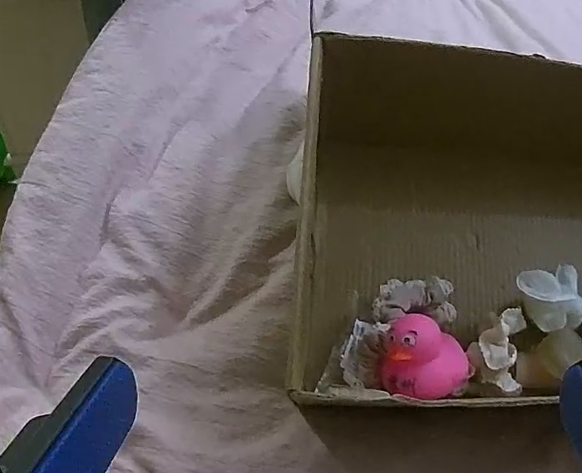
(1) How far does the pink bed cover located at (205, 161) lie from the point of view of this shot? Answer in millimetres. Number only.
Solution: 402
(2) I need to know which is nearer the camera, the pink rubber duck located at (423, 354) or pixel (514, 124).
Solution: pink rubber duck located at (423, 354)
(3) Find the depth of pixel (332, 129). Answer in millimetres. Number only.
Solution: 338
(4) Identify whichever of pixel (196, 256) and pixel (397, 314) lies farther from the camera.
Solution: pixel (196, 256)
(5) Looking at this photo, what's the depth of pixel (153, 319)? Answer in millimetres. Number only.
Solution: 322
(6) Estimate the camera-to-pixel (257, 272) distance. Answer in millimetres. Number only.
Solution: 342
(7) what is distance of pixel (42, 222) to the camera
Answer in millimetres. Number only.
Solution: 358
